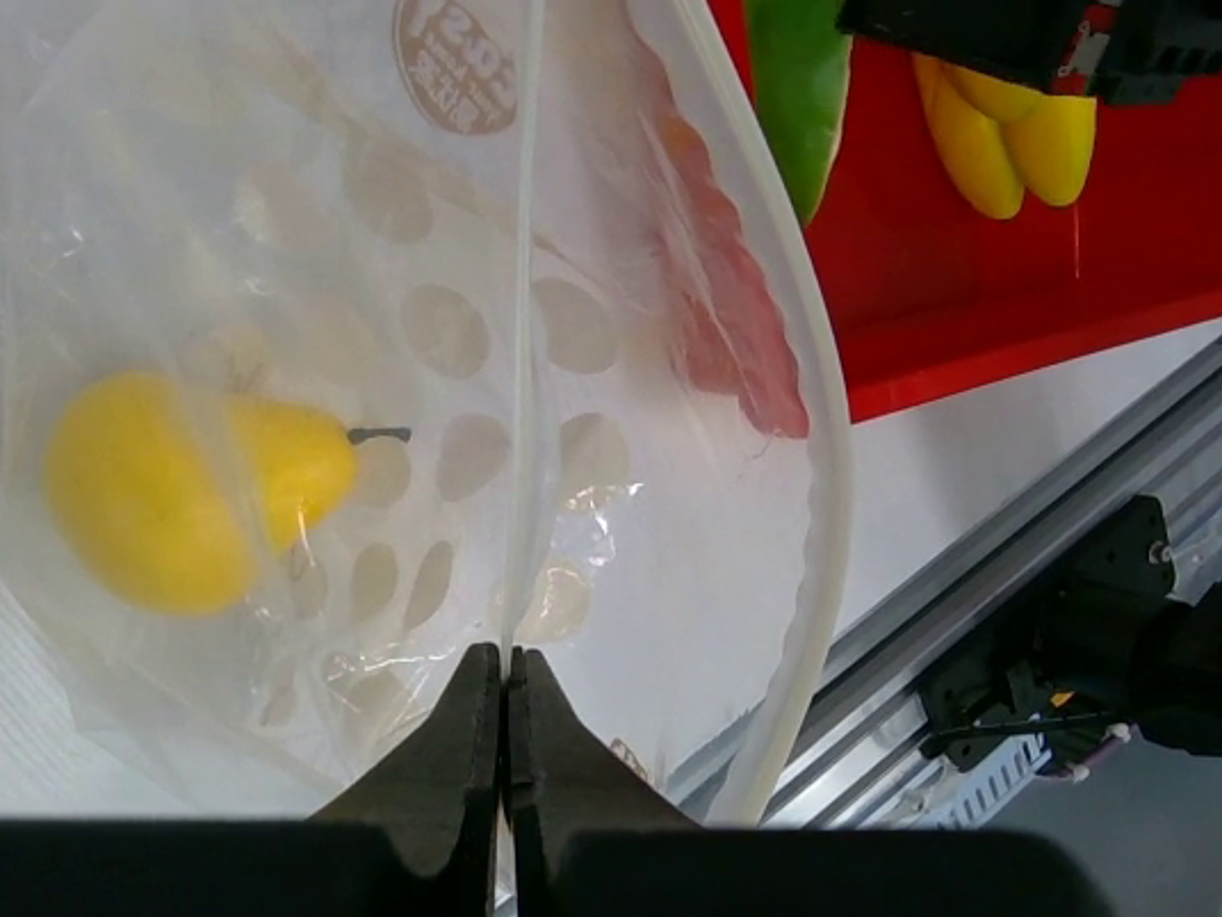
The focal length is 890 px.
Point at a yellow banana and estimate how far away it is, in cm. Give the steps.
Position in the image: (1049, 147)
Edge pixels: (1008, 151), (1090, 151)
Size in pixels = 1090 - 1008 = 82 px
Physical size ≈ 3.3 cm
Distance = focal length · physical size / size in pixels = 890 · 3.3 / 82 = 35.8 cm
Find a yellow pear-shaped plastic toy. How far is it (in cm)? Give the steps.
Position in the image: (147, 500)
Edge pixels: (47, 468), (310, 526)
Size in pixels = √((310 - 47)² + (526 - 468)²) = 269 px
Physical size ≈ 8.7 cm
Distance = focal length · physical size / size in pixels = 890 · 8.7 / 269 = 28.8 cm
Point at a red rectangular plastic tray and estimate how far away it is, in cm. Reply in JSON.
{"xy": [947, 297], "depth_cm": 44.1}
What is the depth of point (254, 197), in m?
0.305
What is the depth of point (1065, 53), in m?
0.231
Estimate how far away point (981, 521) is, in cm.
48.6
